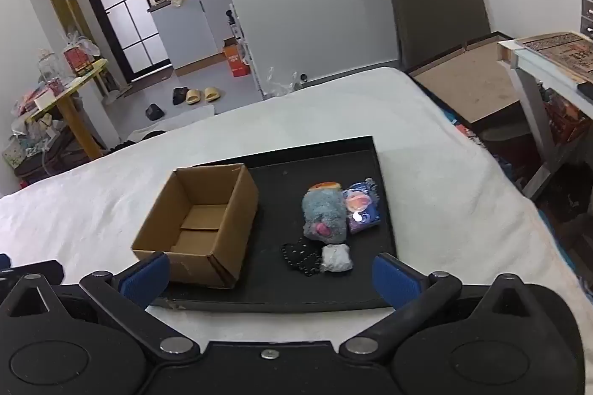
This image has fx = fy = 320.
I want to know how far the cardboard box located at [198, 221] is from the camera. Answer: Approximately 0.564 meters
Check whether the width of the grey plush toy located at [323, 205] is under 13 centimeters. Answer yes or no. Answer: Yes
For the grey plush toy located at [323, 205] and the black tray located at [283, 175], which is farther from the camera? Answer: The black tray
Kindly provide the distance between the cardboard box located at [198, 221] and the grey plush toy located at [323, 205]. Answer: Approximately 0.249 meters
